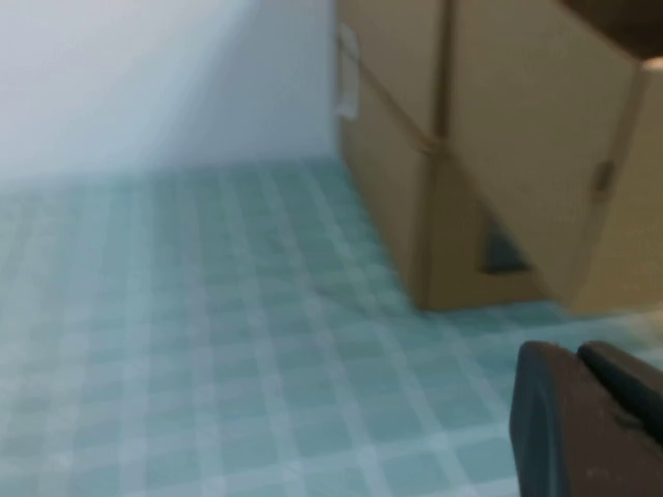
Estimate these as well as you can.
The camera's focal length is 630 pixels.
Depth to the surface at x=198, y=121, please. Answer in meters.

0.723 meters

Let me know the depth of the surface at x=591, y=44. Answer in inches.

9.5 inches

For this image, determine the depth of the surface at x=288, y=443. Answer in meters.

0.386 meters

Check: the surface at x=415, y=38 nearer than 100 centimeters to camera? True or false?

true

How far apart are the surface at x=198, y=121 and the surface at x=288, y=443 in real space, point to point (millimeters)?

449 millimeters

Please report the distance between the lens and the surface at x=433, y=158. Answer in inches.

16.9 inches

